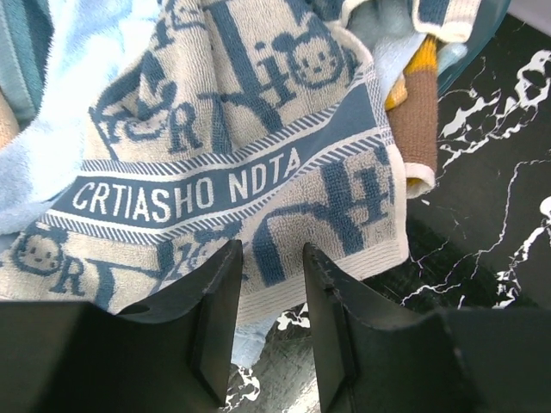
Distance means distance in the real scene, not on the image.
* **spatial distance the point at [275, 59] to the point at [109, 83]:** 92 mm.
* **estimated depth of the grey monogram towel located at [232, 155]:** 174 mm.
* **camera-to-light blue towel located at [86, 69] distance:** 223 mm.
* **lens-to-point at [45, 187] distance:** 204 mm.
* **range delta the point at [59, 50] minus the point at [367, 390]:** 161 mm.
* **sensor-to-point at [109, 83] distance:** 181 mm.
